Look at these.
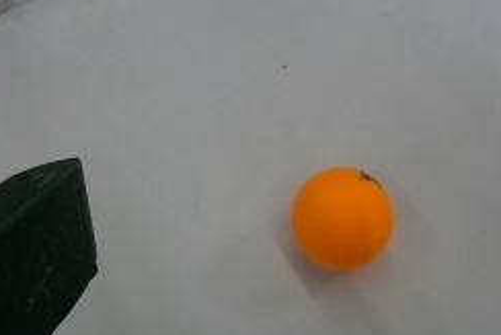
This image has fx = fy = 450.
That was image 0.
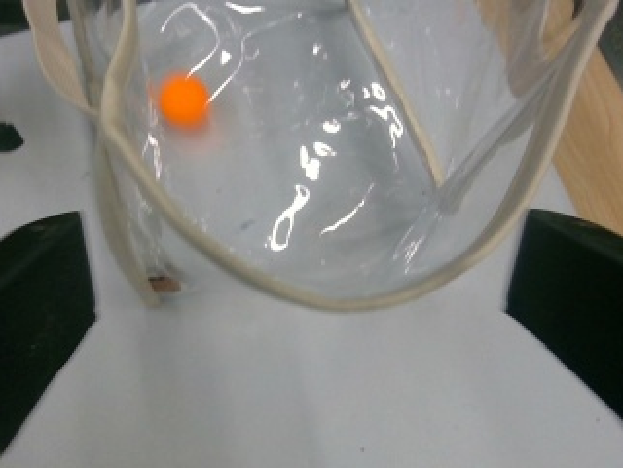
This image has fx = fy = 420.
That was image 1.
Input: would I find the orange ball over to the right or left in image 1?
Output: left
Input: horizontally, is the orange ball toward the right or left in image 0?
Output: right
